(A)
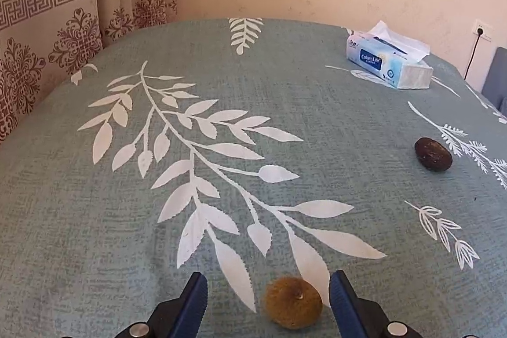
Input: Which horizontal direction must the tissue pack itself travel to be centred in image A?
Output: Left.
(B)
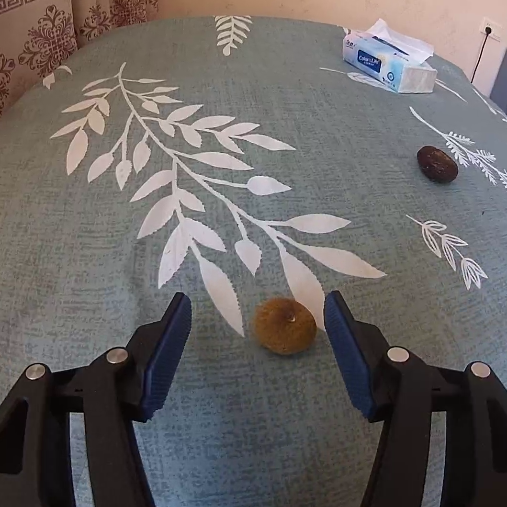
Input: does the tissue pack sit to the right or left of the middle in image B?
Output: Right.
